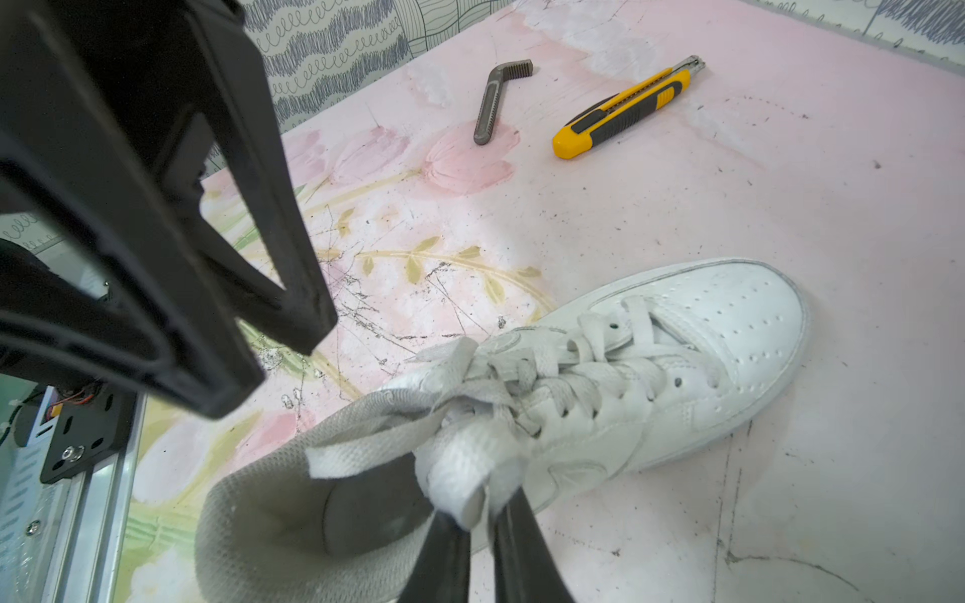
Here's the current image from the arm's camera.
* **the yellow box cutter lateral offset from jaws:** Right 12.3 cm.
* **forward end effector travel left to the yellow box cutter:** 27.7 cm.
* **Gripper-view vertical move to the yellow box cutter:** Up.
